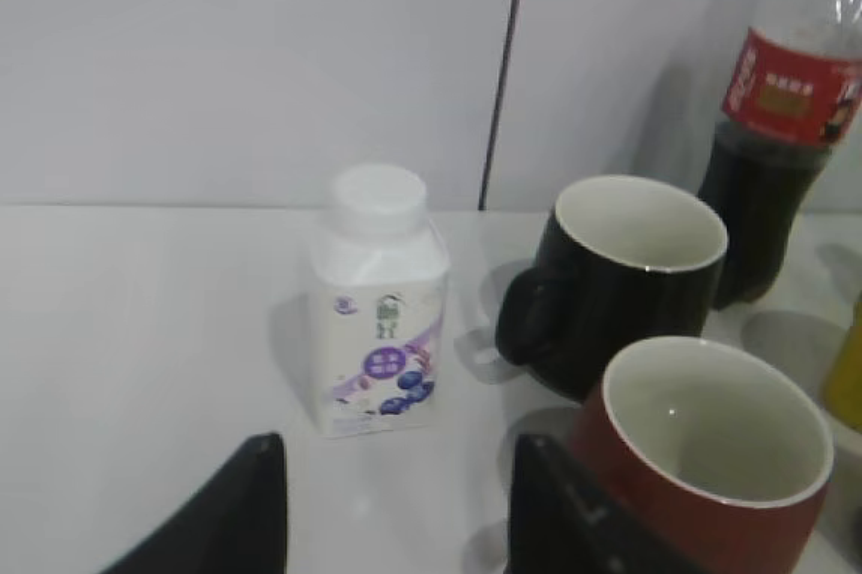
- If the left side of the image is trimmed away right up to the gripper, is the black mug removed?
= no
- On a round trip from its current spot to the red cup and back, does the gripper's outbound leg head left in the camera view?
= no
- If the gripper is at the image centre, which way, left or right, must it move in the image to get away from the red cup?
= left
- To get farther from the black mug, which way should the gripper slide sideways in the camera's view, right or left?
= left
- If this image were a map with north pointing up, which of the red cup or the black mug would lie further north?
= the black mug
